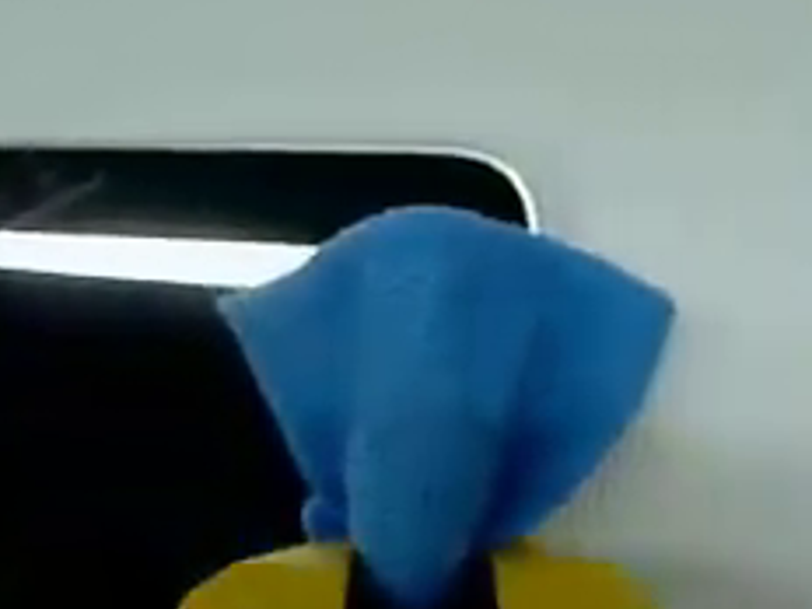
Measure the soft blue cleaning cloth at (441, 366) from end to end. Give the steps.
Physical size: about 5.6 cm
Edges: (306, 474), (586, 252)
Size in pixels = sqrt((586 - 306)^2 + (474 - 252)^2) = 357 px
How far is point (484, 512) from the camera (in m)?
0.099
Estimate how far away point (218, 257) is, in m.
0.156
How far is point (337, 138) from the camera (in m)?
0.160
